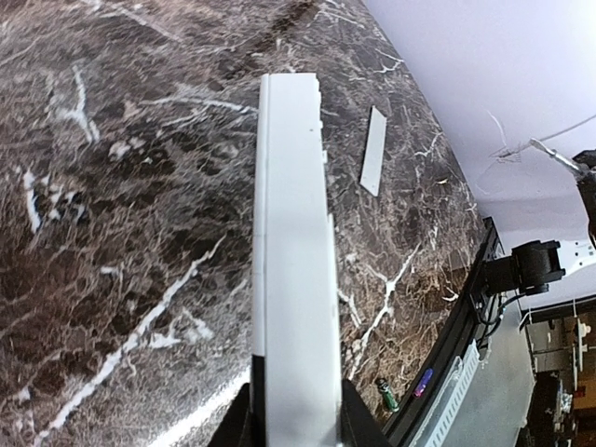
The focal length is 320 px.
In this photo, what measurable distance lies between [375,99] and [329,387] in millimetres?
448

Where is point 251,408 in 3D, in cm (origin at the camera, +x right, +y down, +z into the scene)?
(-1.0, 4.9, 7.5)

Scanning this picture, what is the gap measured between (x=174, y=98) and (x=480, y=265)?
21.44 inches

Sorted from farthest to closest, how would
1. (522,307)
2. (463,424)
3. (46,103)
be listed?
(522,307)
(463,424)
(46,103)

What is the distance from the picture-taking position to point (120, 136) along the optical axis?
0.648 ft

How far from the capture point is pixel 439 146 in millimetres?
552

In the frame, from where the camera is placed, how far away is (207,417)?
180mm

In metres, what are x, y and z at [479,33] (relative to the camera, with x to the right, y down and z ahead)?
(0.403, -0.407, 0.515)

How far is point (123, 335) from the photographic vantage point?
0.166m

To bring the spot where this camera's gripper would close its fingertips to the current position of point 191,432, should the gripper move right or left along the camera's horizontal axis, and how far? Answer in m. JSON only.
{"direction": "left", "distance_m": 0.067}

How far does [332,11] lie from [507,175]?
1.672ft

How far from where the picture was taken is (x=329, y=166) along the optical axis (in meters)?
0.324

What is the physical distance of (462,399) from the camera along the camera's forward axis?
0.377 metres

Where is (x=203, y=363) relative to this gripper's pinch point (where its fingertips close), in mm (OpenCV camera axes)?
(-60, 37, 99)

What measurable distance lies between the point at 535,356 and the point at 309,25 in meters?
4.858

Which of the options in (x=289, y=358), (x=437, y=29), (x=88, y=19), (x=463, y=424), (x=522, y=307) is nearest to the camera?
(x=289, y=358)

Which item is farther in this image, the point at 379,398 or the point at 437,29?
the point at 437,29

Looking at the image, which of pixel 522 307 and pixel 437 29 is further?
pixel 522 307

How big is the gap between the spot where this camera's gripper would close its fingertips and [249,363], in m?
0.131

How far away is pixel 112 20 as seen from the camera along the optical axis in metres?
0.210

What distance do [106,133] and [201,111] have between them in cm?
8.3

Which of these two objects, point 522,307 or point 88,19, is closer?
point 88,19

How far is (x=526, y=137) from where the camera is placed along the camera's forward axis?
0.541 meters

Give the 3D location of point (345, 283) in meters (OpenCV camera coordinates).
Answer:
(0.051, 0.054, 0.291)

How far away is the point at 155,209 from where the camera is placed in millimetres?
202

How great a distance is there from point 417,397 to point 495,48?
2.185 ft

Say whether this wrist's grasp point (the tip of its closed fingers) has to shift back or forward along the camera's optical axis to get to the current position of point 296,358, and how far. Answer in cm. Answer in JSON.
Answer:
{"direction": "back", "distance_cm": 1.7}
